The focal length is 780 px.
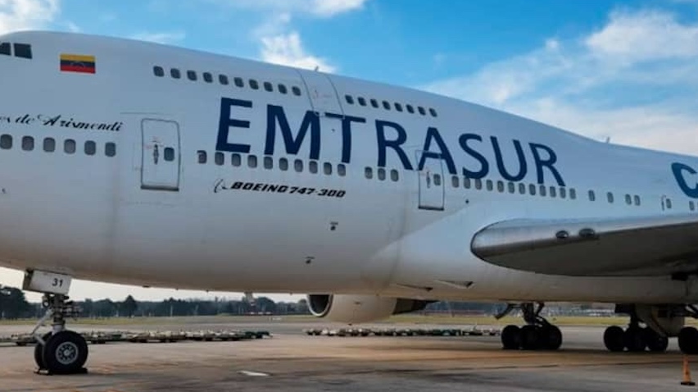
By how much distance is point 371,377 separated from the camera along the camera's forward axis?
10.7m

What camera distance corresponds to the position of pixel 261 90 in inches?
461

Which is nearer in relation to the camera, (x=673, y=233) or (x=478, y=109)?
(x=673, y=233)

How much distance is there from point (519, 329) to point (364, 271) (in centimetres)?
858

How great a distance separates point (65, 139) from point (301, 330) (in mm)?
29498

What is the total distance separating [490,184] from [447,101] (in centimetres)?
190

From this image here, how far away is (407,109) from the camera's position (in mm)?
13383

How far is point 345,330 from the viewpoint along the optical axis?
31.8 m

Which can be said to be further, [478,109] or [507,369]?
[478,109]

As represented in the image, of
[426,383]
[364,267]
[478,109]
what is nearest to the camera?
[426,383]

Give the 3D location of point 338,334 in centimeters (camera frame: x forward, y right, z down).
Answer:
(2931, -39, 516)

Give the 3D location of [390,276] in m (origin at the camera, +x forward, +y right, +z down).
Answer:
(12.71, 0.67, 1.31)

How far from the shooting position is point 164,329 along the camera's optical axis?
38086mm

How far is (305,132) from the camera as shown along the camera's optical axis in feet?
38.4

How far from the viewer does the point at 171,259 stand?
34.9 feet

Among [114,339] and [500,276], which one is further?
[114,339]

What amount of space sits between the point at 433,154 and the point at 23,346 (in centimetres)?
1388

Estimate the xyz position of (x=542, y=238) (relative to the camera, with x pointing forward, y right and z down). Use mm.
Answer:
(12826, 3138, 682)

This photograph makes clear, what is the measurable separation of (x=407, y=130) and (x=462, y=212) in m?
1.64

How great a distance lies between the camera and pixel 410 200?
40.9 feet

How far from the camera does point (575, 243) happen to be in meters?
13.0

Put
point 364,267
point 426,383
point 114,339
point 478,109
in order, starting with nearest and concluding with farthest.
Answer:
point 426,383
point 364,267
point 478,109
point 114,339

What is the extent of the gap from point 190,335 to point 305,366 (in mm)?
14429
